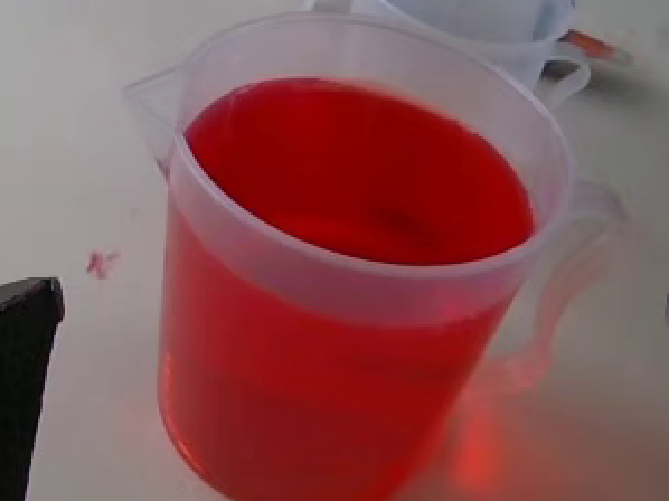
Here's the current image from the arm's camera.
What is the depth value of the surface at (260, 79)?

~22.3 cm

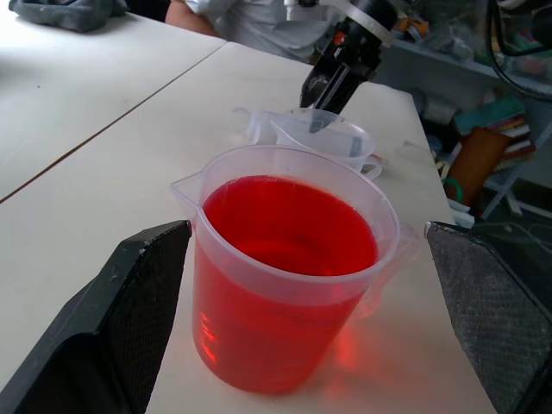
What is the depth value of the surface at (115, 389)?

~6.1 cm

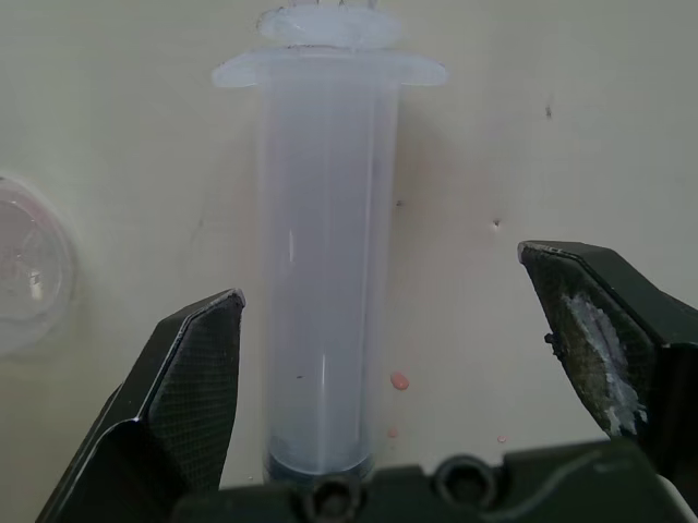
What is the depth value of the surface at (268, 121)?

~9.9 cm

